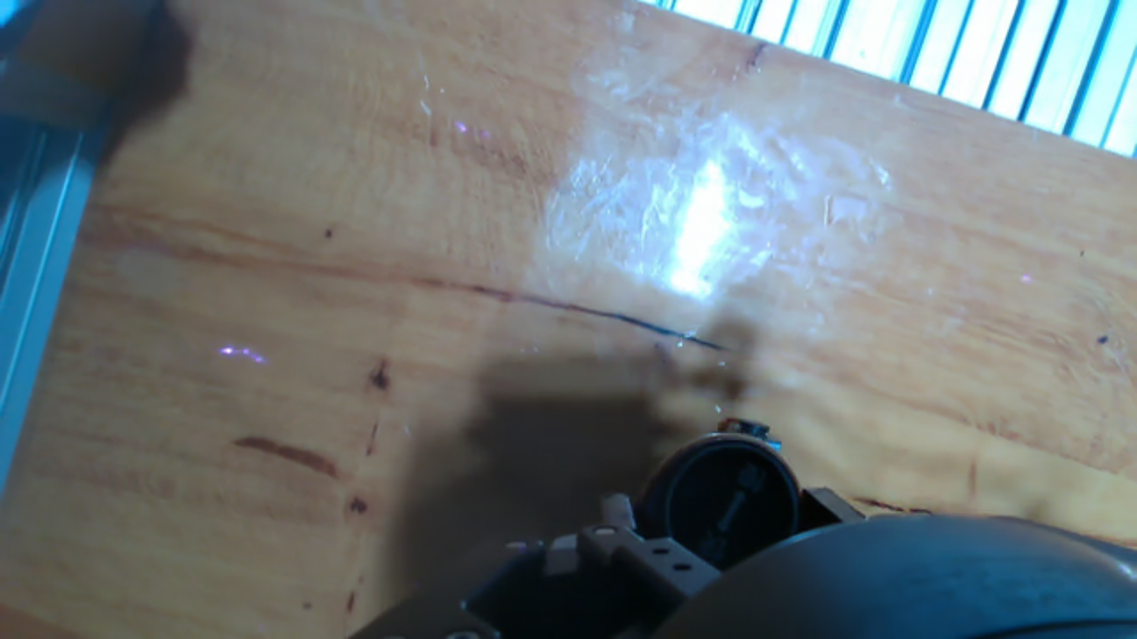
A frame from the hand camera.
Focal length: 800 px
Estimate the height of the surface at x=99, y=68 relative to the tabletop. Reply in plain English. It's 24mm up.
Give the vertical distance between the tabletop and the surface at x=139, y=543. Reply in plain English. It's 0mm up.
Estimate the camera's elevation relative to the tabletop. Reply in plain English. It's 452mm up.
